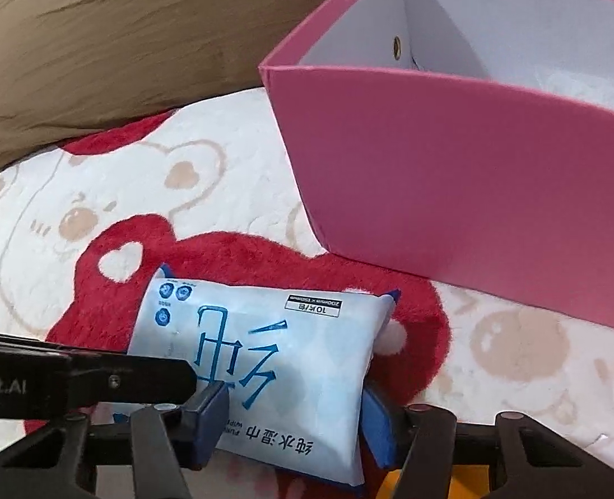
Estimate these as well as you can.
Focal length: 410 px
distance camera the pink box seen at <505, 188>
(A) 137 millimeters
(B) 64 millimeters
(C) 30 millimeters
(D) 295 millimeters
=> A
distance camera the pack seen at <270, 357>
(A) 139 millimeters
(B) 90 millimeters
=> A
distance camera the brown pillow seen at <158, 31>
(A) 324 millimeters
(B) 1433 millimeters
(C) 681 millimeters
(D) 154 millimeters
=> A
distance camera pixel <388, 36>
(A) 38 millimeters
(B) 134 millimeters
(C) 252 millimeters
(D) 71 millimeters
=> C
distance camera pixel <243, 253>
(A) 444 millimeters
(B) 843 millimeters
(C) 234 millimeters
=> C
distance camera pixel <455, 390>
(A) 87 millimeters
(B) 164 millimeters
(C) 589 millimeters
(D) 311 millimeters
=> B
